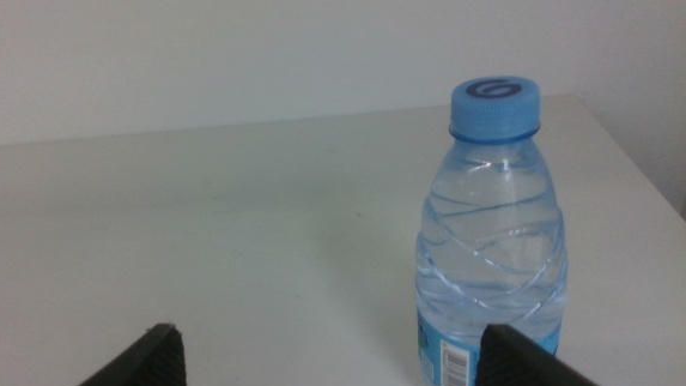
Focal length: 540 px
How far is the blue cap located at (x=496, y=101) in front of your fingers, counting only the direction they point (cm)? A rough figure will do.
About 9 cm.
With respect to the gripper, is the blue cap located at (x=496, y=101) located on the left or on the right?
Looks like right.
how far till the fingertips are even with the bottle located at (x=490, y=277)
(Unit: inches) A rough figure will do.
About 4 in along the axis.
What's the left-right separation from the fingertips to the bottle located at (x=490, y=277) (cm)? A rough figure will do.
For the bottle located at (x=490, y=277): 7 cm right.
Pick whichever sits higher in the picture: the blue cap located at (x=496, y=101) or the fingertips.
The blue cap located at (x=496, y=101) is higher in the picture.
